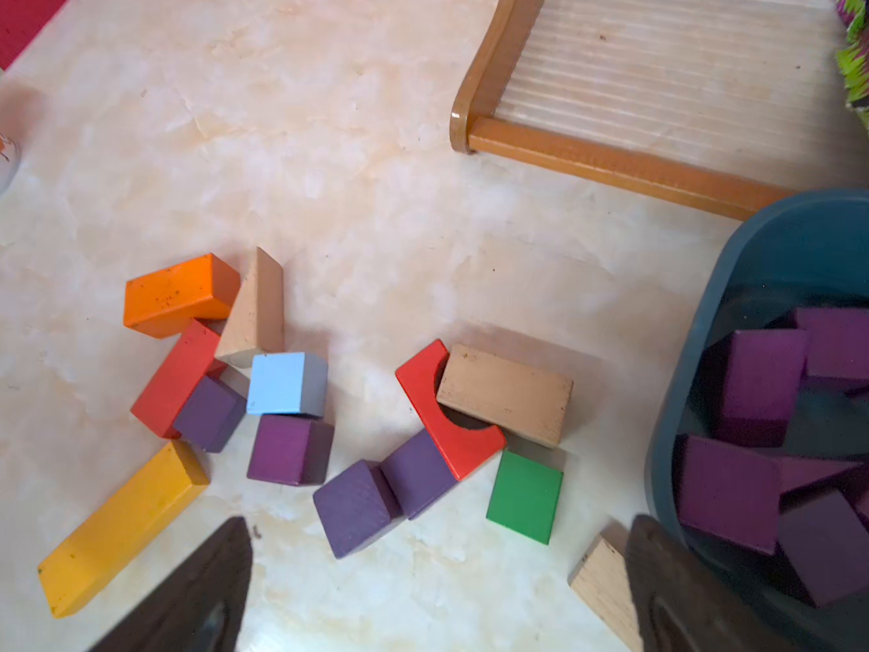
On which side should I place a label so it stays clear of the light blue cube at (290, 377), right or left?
Right

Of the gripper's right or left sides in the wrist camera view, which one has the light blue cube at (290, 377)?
Left

